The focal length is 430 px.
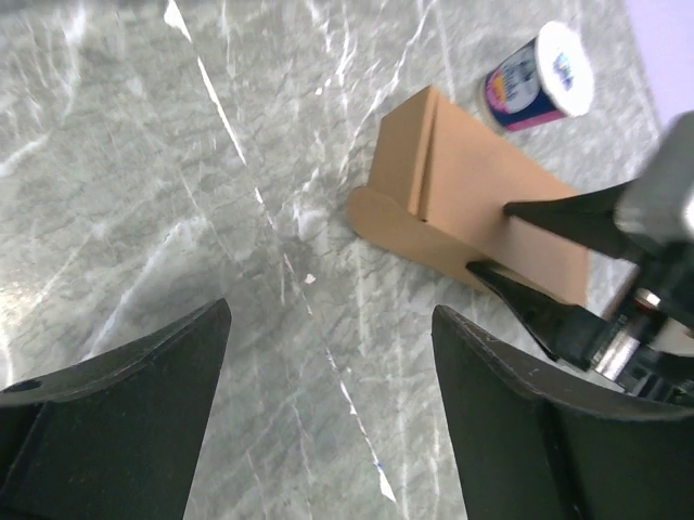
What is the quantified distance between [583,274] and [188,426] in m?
0.30

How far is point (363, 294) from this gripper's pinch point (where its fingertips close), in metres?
0.12

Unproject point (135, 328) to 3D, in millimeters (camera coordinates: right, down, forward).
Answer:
(-100, 31, 200)

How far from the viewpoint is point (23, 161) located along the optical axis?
0.18 m

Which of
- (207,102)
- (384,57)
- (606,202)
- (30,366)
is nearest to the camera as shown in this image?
(30,366)

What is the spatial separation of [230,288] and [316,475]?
0.12 meters

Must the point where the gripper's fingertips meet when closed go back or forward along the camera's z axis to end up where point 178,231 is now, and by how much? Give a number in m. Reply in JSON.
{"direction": "forward", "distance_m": 0.066}

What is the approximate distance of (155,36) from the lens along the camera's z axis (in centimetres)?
22.0

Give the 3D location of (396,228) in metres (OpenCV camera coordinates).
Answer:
(0.030, -0.020, 0.248)

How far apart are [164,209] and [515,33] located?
1.222 feet

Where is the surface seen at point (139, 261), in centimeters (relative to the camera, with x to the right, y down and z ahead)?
(-10.0, -0.1, 20.4)

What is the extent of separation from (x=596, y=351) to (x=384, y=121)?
0.20 m

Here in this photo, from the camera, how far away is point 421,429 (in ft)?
0.94

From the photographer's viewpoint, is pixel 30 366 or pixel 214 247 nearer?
pixel 30 366

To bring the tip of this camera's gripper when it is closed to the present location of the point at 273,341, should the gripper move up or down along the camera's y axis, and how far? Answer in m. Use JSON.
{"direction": "down", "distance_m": 0.026}

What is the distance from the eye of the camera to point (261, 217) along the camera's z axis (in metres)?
0.24

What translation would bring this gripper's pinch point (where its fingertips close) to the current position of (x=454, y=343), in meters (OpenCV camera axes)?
(0.037, 0.005, -0.029)

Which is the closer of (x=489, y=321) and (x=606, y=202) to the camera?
(x=606, y=202)

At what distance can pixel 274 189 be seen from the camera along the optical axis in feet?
0.81

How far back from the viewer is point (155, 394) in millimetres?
94

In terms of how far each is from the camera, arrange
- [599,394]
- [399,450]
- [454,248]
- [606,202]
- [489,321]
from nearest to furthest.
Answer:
[599,394]
[606,202]
[454,248]
[399,450]
[489,321]

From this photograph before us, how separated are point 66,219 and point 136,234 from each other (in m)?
0.03

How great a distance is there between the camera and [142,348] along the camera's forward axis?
99 millimetres

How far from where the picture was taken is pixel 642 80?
55.5 centimetres

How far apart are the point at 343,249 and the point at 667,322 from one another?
0.17 meters

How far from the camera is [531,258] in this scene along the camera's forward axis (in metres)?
0.28

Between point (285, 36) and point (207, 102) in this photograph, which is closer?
point (207, 102)
